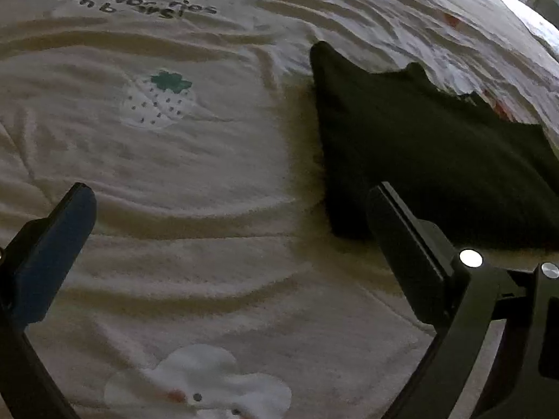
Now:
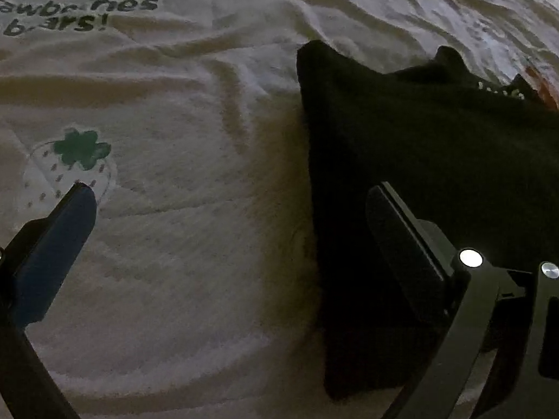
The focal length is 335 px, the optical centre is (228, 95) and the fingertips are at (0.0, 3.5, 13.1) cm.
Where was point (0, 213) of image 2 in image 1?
[106, 111]
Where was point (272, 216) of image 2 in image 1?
[292, 134]
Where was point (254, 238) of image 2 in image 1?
[281, 143]
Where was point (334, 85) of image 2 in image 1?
[332, 67]
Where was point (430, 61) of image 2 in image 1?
[401, 70]
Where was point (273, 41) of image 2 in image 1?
[293, 45]
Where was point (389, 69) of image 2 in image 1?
[370, 71]
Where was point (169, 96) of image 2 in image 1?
[227, 62]
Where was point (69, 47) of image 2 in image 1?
[155, 25]
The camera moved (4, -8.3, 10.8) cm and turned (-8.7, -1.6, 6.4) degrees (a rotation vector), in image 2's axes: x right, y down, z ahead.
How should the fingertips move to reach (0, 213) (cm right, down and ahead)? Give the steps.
In image 1: (106, 111)
Lens distortion: too large to triangulate
Depth by eye ≈ 14.9 cm
Right of the camera ≈ -13.0 cm
Down from the camera ≈ 6.7 cm
From the fingertips = (right, down, depth) − fingertips = (-13.0, 6.7, 14.9) − (0.0, 3.5, 13.1) = (-13.0, 3.2, 1.8) cm
Is that point where the fingertips would close? no
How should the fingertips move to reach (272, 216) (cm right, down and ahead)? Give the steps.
In image 1: (292, 134)
Lens distortion: small
Corrected for the turn = (292, 134) rotated by (8.7, 1.6, -6.4) degrees = (303, 75)
Parallax in y = 75 − 216 = -141 px
Pixels from centre = 75 − 95 = -20 px
Depth = (focal length × move down − pixels from centre × move ahead) / parallax = (335 × (-8.3) − (-20) × 10.8) / (-141) = (-2780.5 − (-216)) / (-141) = -2564.5 / (-141) = 18.2 cm
Right of the camera ≈ 2.5 cm
Down from the camera ≈ 6.9 cm
From the fingertips = (right, down, depth) − fingertips = (2.5, 6.9, 18.2) − (0.0, 3.5, 13.1) = (2.5, 3.4, 5.1) cm
Is that point where the fingertips would close? no
